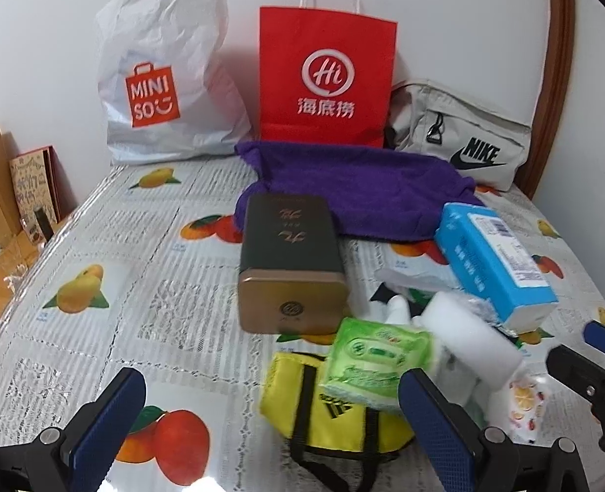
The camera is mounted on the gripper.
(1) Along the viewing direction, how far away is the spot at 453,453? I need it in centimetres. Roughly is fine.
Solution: 6 cm
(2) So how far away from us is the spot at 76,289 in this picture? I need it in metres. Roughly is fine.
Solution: 0.25 m
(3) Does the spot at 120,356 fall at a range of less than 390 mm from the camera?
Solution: Yes
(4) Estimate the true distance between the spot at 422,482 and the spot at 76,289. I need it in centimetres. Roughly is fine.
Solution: 36 cm
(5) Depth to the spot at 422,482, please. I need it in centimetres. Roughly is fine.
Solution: 15 cm
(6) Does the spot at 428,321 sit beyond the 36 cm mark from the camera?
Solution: No
